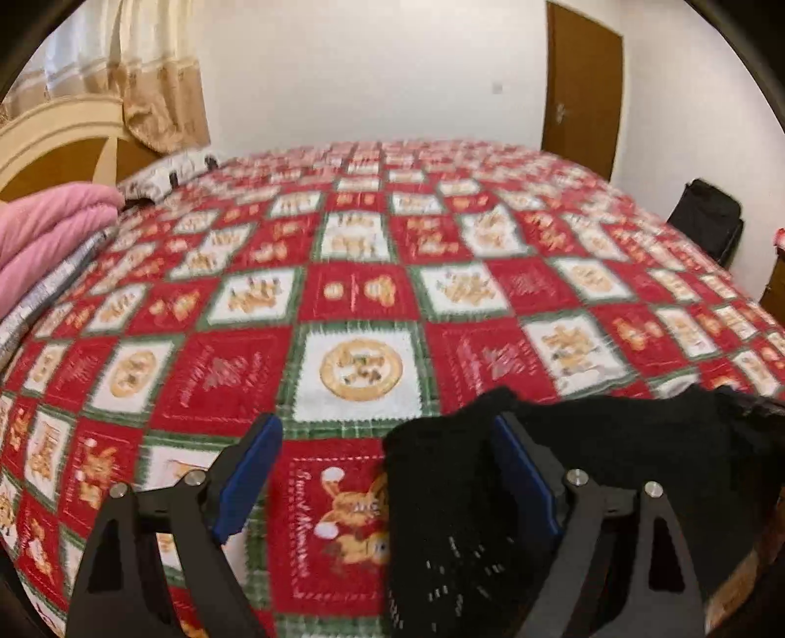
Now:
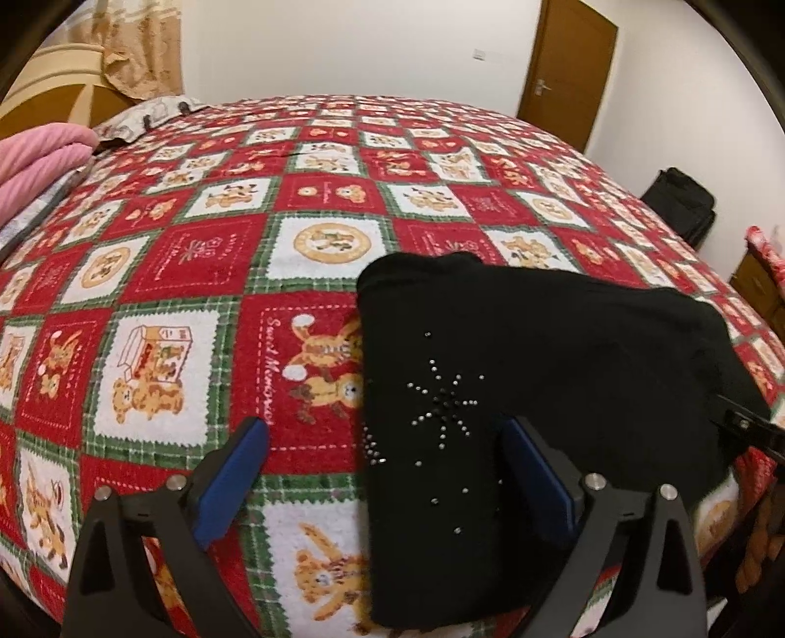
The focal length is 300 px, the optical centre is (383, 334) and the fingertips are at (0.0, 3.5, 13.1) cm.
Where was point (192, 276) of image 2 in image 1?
[219, 409]
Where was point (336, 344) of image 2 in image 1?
[366, 501]
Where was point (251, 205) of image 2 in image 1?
[275, 312]
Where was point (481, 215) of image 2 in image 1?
[519, 302]
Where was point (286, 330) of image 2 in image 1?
[317, 484]
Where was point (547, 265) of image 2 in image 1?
[589, 363]
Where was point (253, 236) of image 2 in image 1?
[278, 359]
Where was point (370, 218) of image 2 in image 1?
[401, 327]
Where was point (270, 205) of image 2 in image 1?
[294, 313]
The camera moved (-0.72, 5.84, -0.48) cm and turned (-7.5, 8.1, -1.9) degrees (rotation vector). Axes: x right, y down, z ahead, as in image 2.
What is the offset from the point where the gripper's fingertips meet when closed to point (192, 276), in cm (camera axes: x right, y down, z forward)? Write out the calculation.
In image 1: (219, 409)
Lens distortion: too large to triangulate
Estimated depth: about 15.8 cm
Right of the camera: about -12.0 cm
Down from the camera: about -3.6 cm
From the fingertips = (right, down, depth) - fingertips = (-12.0, -3.6, 15.8) - (0.0, 3.5, 13.1) = (-12.0, -7.1, 2.7) cm
Between the fingers? no
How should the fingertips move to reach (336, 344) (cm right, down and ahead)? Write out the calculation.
In image 1: (366, 501)
Lens distortion: too large to triangulate
Estimated depth: about 14.0 cm
Right of the camera = (x - centre x) * depth / focal length = (336 - 383) * 14.0 / 300 = -2.2 cm
Down from the camera = (y - centre y) * depth / focal length = (344 - 334) * 14.0 / 300 = 0.5 cm
From the fingertips = (right, down, depth) - fingertips = (-2.2, 0.5, 14.0) - (0.0, 3.5, 13.1) = (-2.2, -3.0, 0.9) cm
Between the fingers? no
